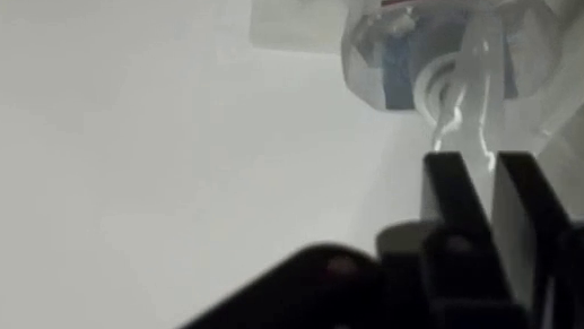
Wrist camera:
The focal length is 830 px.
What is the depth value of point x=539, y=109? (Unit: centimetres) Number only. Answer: 26.8
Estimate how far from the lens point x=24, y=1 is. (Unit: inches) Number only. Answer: 15.2
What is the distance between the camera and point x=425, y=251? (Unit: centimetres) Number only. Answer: 12.7
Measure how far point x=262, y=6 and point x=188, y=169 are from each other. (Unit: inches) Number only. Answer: 3.7
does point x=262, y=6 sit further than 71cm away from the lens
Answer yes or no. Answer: No.
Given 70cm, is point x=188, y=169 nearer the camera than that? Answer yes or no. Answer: Yes.
